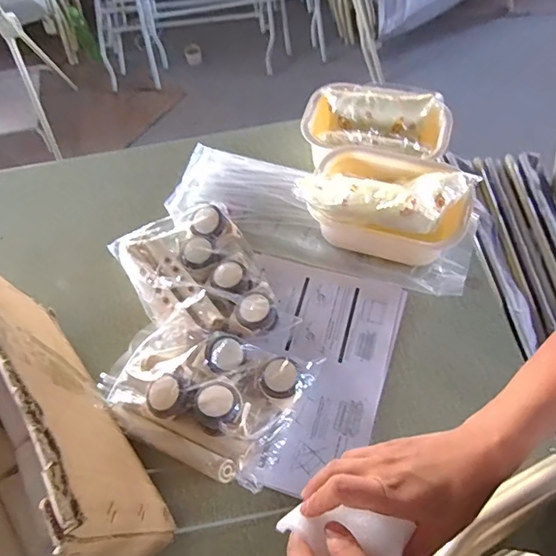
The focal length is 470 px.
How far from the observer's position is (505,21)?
2.337 metres

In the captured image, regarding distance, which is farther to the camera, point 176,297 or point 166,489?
point 176,297

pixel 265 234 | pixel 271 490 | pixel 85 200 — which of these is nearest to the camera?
pixel 271 490

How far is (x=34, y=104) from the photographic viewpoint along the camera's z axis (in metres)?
1.664

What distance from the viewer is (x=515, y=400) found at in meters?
0.341

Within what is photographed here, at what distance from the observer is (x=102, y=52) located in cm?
208.0

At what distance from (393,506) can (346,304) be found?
0.331 meters

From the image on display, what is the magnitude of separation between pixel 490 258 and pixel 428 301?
1.596ft

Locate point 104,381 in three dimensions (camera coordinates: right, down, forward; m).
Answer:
(-0.225, 0.135, 0.598)

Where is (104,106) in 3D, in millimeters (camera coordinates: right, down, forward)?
(-753, -740, 2117)

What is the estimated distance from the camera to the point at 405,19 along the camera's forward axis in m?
1.826

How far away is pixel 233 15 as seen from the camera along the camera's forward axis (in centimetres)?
211.8

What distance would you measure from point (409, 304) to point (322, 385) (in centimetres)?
16.3

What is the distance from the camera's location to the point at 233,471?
50.4 cm

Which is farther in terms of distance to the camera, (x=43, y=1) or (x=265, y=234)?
(x=43, y=1)

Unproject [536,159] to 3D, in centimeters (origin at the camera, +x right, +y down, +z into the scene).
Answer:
(65.5, -29.7, 120.5)

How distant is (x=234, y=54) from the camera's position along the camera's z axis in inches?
82.94

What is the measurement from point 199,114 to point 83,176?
1.364m

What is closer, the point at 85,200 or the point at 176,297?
the point at 176,297

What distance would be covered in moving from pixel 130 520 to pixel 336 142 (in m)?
0.534

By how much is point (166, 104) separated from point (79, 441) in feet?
6.226

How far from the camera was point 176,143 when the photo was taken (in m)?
0.798

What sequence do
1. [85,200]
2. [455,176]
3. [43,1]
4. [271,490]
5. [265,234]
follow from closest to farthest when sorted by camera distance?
[271,490] < [455,176] < [265,234] < [85,200] < [43,1]
